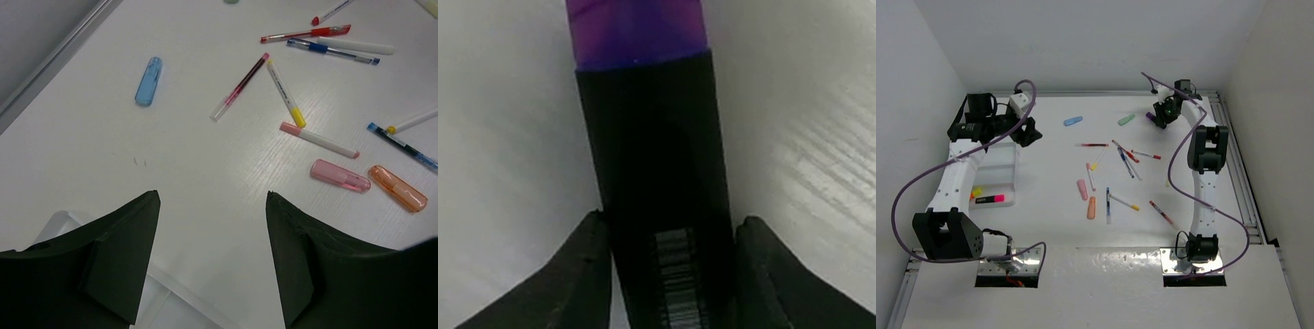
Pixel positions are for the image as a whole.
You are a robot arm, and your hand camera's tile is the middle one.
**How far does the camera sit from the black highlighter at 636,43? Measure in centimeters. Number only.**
12.4

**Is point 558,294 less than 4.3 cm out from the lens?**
No

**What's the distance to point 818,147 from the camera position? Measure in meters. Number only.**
0.142

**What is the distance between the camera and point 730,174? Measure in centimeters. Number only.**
14.5

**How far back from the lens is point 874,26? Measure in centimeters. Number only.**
13.5

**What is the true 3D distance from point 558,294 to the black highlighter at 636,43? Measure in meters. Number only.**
0.049

